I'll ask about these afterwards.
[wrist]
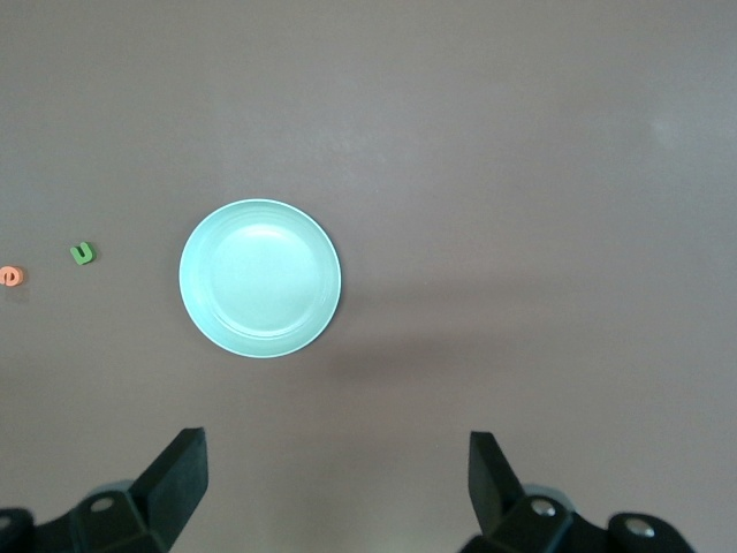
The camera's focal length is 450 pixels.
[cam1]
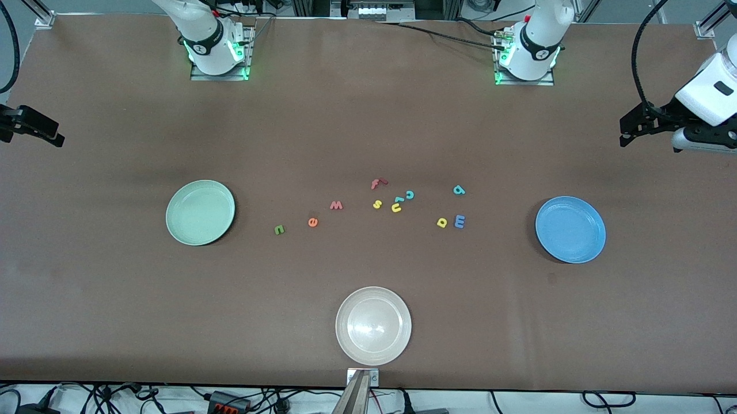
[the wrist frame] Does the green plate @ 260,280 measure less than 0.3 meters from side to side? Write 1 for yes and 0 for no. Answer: 1
